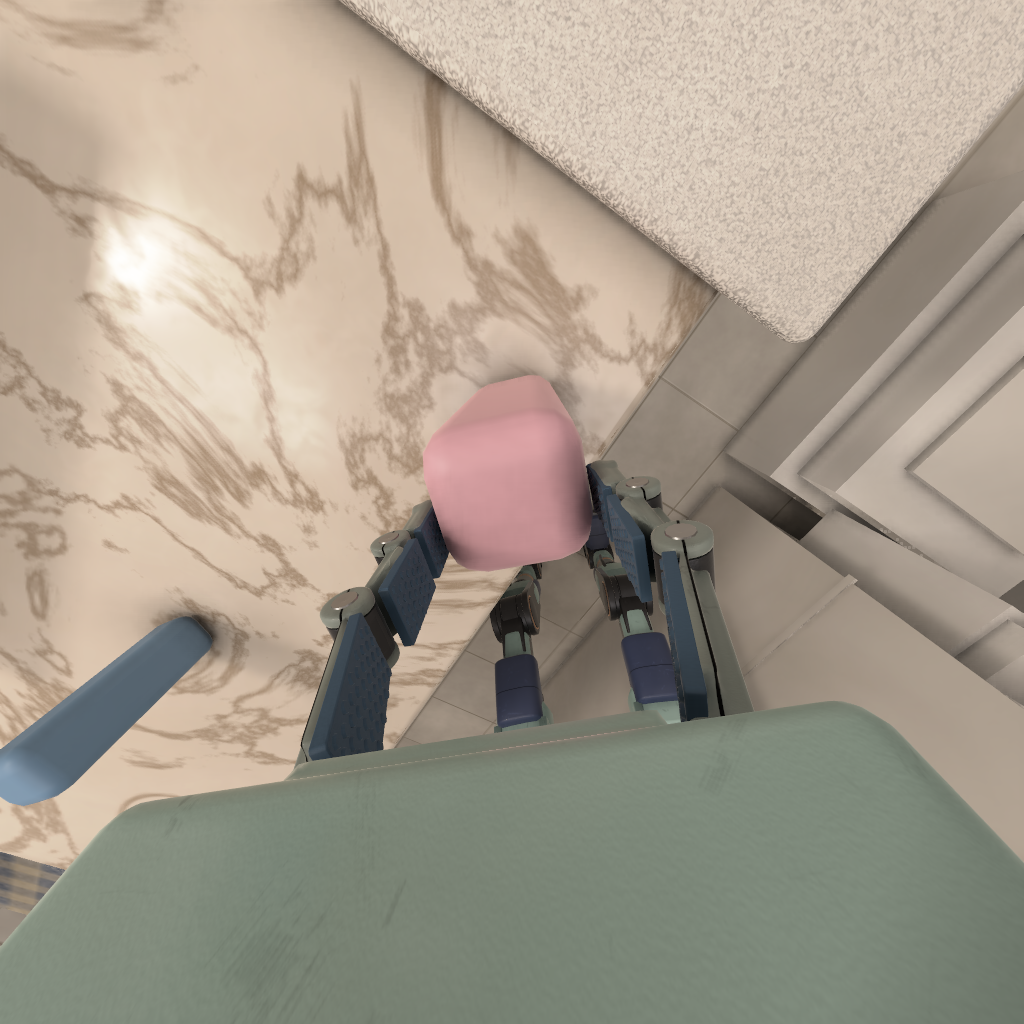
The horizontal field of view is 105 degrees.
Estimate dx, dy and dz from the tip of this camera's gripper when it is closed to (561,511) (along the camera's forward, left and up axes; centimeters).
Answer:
(-2.1, -1.7, 0.4)

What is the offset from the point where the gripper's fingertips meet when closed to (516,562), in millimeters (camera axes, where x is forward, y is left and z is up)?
(-9, 0, -17)

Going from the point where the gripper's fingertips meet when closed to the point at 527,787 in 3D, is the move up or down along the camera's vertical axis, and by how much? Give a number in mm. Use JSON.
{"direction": "down", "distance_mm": 24}

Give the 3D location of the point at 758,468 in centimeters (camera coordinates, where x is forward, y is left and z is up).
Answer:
(101.8, -64.7, 11.4)

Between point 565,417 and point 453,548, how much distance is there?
0.069m

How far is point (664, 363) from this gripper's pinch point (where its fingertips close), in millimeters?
226

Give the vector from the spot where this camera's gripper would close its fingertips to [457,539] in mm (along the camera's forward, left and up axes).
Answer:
(-14, 24, -7)

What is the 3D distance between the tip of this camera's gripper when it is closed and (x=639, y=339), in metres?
0.218

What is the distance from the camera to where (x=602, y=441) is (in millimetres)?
339

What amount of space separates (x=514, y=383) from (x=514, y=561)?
0.481ft

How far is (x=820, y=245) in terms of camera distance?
255mm

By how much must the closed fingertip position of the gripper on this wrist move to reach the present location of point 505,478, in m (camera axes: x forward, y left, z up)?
(-0.027, 0.005, 0.017)

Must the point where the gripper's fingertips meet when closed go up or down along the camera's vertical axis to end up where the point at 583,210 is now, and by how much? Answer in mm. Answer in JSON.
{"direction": "up", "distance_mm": 217}

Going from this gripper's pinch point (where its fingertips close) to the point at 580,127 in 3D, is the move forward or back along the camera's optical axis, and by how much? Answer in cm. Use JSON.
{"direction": "forward", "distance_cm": 6.4}

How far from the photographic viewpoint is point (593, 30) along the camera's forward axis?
0.714ft

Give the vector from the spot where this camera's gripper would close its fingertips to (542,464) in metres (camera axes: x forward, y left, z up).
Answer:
(-0.029, -0.009, 0.021)

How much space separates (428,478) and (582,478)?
0.196 feet

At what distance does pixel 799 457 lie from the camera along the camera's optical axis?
947 millimetres

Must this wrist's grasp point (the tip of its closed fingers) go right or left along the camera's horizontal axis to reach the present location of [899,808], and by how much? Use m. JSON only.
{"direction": "right", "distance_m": 0.029}

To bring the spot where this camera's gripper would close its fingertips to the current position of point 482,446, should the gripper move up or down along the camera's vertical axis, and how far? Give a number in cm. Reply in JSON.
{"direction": "up", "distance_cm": 2.8}
